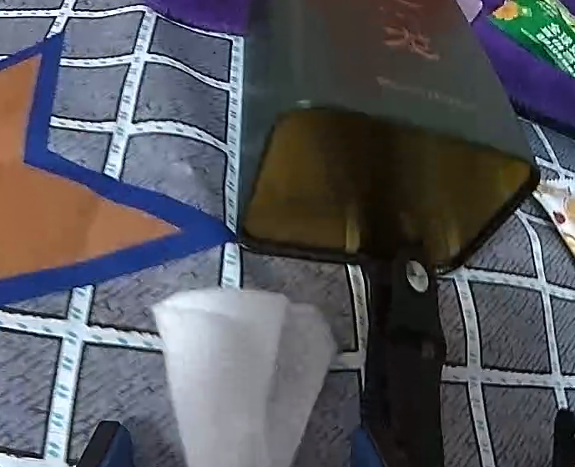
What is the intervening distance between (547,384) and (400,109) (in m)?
0.119

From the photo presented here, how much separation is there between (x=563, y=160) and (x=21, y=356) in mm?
273

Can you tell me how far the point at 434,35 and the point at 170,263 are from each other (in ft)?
0.365

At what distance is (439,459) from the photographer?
13.5 cm

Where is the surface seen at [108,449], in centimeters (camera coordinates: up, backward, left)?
(-4.5, -9.5, 3.7)

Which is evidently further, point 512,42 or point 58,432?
point 512,42

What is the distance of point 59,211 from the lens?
15.0 cm

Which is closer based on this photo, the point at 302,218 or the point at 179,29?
the point at 302,218

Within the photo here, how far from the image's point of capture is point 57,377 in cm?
12.0

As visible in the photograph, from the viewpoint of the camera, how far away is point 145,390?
4.96 inches

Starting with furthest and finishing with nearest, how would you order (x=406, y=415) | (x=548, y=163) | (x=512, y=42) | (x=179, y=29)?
(x=512, y=42) → (x=548, y=163) → (x=179, y=29) → (x=406, y=415)

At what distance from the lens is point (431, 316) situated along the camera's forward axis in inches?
6.24

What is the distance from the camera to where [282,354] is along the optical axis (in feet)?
0.437

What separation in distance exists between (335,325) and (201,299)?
45 millimetres

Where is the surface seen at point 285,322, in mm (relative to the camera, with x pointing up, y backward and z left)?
(-24, -138, 0)

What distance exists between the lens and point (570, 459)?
0.146m

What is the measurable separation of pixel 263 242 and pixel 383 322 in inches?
1.77

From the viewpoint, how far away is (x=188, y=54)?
20.8 cm

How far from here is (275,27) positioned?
14.2 centimetres

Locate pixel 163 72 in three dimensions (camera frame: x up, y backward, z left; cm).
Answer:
(6.6, -19.5, 4.8)

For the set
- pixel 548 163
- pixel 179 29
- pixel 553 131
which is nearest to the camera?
pixel 179 29

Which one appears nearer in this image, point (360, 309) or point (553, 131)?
point (360, 309)

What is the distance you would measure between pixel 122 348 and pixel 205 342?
0.99 inches
